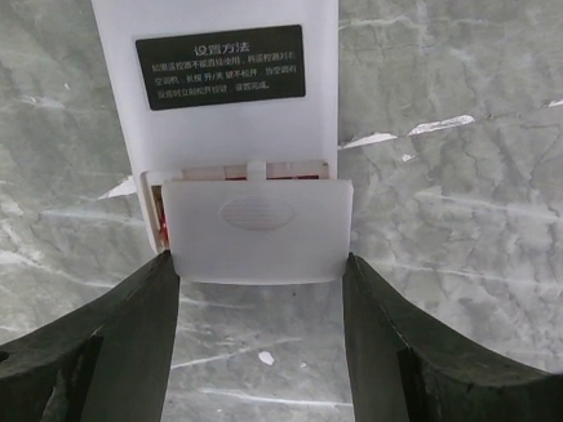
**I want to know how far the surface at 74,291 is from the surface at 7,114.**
2.6 in

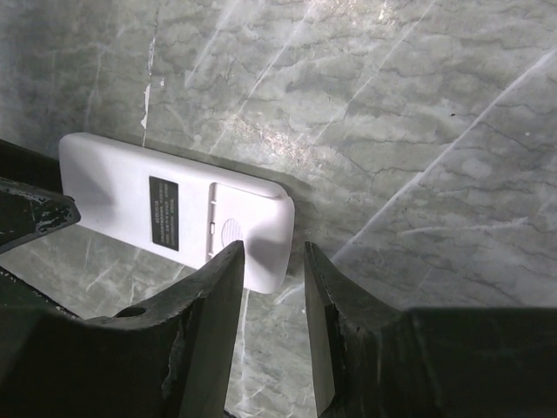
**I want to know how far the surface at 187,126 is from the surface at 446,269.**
5.4 in

